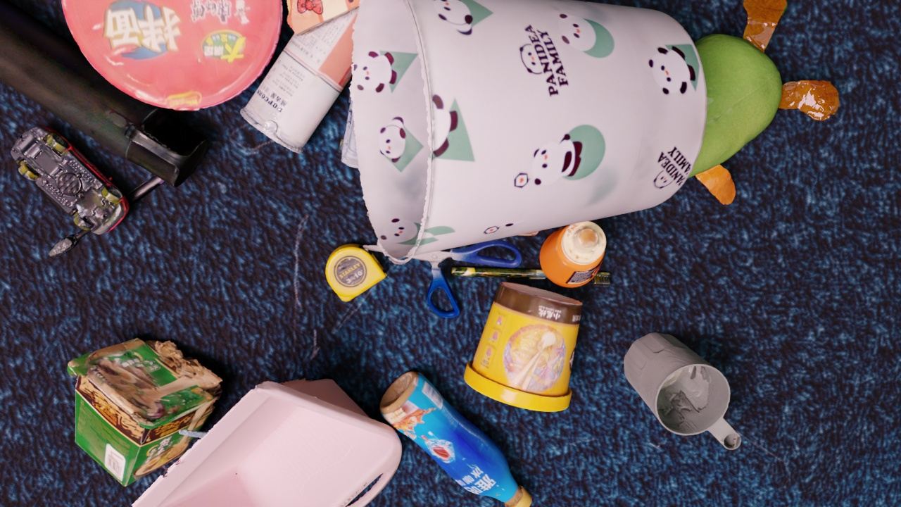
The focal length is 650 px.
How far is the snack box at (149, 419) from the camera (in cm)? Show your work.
Edges: (75, 392), (221, 392)
Real size ≈ 15.2 cm
Apparent size = 221 - 75 = 146 px
Depth = focal length × real size / apparent size = 650 × 15.2 / 146 = 67.7 cm
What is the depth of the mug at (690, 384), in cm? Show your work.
Edges: (625, 355), (741, 442)
Real size ≈ 16.6 cm
Apparent size = √((741 - 625)² + (442 - 355)²) = 145 px
Depth = focal length × real size / apparent size = 650 × 16.6 / 145 = 74.4 cm
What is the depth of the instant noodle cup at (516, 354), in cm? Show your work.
Edges: (541, 289), (512, 406)
Real size ≈ 13.1 cm
Apparent size = √((541 - 512)² + (406 - 289)²) = 121 px
Depth = focal length × real size / apparent size = 650 × 13.1 / 121 = 70.4 cm
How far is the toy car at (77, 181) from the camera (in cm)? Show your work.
Edges: (21, 135), (117, 224)
Real size ≈ 13.2 cm
Apparent size = √((117 - 21)² + (224 - 135)²) = 131 px
Depth = focal length × real size / apparent size = 650 × 13.2 / 131 = 65.5 cm
